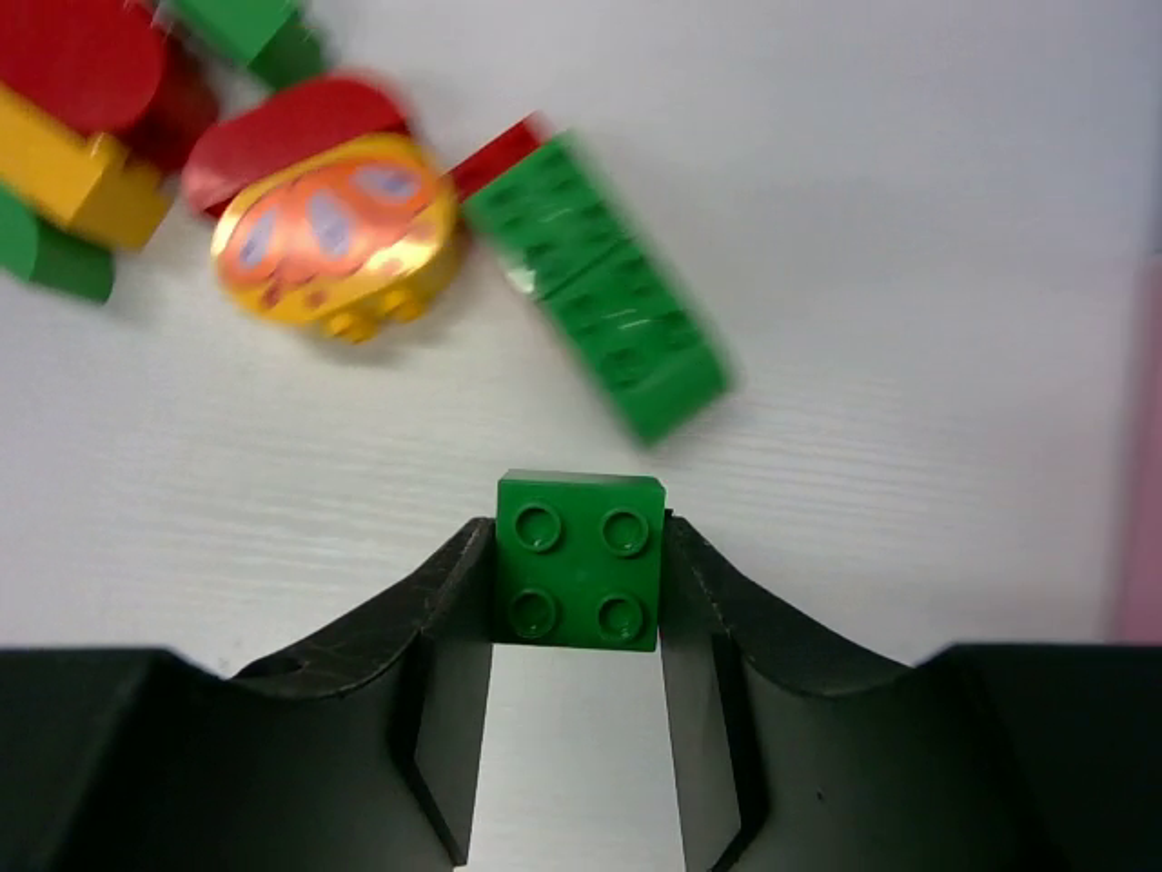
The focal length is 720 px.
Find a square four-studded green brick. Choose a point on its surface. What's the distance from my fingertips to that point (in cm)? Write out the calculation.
Where the fingertips would meet: at (574, 533), depth ≈ 14.9 cm
Square four-studded green brick: at (578, 536), depth ≈ 13.3 cm
Ahead = object depth − fingertip depth = 13.3 − 14.9 = -1.6 cm
Right of the fingertips ≈ 0.1 cm
Down from the fingertips ≈ -0.2 cm
Straight-line distance = √(ahead² + right² + down²) = √((-1.6)² + 0.1² + (-0.2)²) = 1.6 cm
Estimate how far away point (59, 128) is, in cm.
18.0
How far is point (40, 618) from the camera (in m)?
0.21
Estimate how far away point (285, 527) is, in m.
0.21
